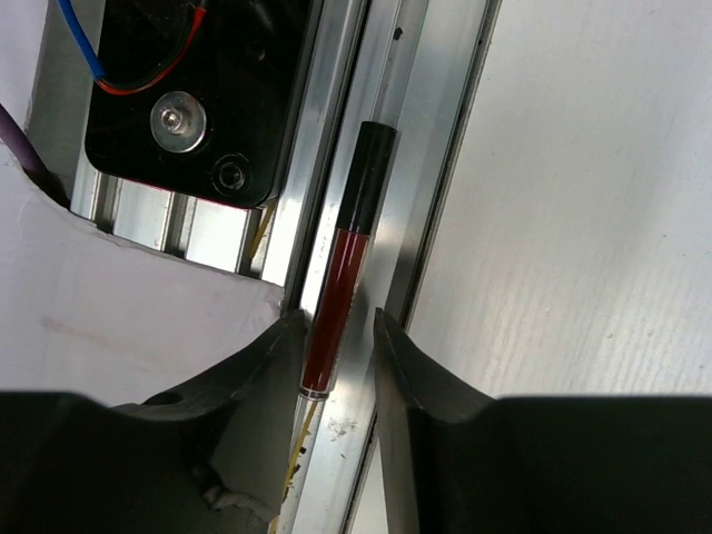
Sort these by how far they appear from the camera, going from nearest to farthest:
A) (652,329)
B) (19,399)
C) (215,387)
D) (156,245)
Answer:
(19,399) < (215,387) < (652,329) < (156,245)

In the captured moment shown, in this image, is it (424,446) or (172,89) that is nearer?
(424,446)

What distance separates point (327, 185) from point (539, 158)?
72 mm

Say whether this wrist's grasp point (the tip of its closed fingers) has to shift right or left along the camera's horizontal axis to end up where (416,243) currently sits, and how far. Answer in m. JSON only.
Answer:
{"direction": "right", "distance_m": 0.027}

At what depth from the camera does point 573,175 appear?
0.454 feet

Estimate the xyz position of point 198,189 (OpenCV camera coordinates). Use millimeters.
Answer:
(-53, -28, 145)

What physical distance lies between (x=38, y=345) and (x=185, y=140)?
3.98 inches

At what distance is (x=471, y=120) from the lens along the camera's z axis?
141 mm

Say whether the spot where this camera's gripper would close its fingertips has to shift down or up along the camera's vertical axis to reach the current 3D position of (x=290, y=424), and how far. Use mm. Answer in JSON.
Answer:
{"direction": "down", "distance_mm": 23}

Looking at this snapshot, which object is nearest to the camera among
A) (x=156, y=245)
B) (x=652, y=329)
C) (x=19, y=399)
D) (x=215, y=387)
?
(x=19, y=399)

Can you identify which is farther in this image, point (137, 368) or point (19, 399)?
point (137, 368)

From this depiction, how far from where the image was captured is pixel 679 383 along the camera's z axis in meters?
0.141

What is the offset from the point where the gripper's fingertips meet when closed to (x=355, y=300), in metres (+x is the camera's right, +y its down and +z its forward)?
(0.006, -0.007, 0.007)

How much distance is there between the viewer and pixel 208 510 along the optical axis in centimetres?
6.0

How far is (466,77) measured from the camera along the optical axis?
143 mm

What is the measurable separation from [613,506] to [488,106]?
0.133 m

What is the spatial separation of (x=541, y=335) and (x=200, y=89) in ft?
0.454

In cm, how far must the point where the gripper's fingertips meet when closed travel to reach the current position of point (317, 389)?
2.7

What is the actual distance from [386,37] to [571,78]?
6.1 centimetres

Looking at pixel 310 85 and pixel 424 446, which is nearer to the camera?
pixel 424 446

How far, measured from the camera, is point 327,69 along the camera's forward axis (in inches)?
5.78

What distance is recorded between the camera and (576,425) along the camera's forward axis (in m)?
0.032

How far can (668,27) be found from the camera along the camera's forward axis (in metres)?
0.130

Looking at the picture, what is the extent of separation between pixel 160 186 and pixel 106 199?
0.107 feet

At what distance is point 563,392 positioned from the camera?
14.7 centimetres

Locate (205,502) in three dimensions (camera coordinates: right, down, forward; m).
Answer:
(-0.021, 0.031, 0.059)

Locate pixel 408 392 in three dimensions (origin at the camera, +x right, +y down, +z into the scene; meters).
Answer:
(0.010, 0.022, 0.080)
